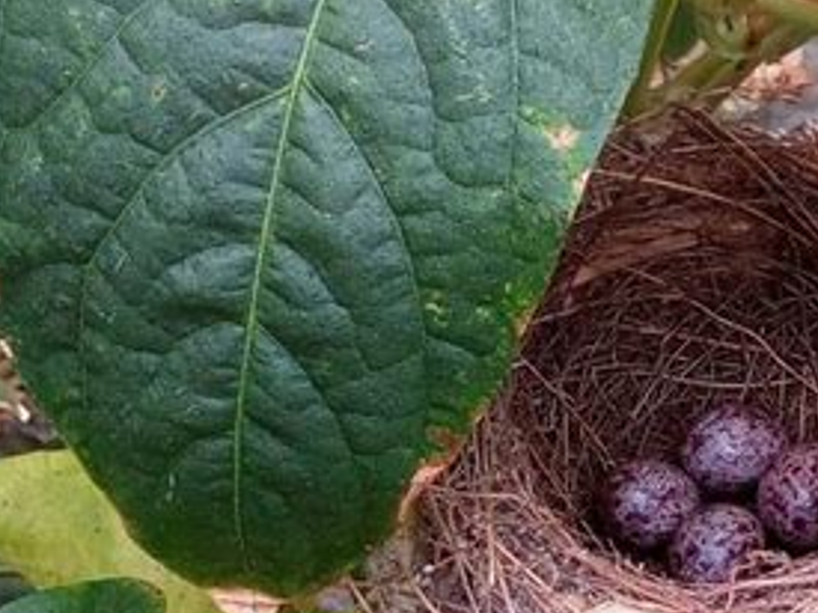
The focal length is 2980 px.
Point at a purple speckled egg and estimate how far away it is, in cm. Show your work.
Location: (646, 504)
Endpoints: (605, 528), (688, 477)
Span in the image = sqrt((688 - 605)^2 + (528 - 477)^2) = 97 px
Actual span: about 1.9 cm
Distance = focal length * actual span / span in the image = 2980 * 1.9 / 97 = 58.4 cm
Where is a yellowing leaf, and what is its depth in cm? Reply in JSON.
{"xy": [69, 537], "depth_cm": 47.8}
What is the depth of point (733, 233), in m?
0.570
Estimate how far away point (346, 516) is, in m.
0.416
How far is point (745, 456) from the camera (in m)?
0.604
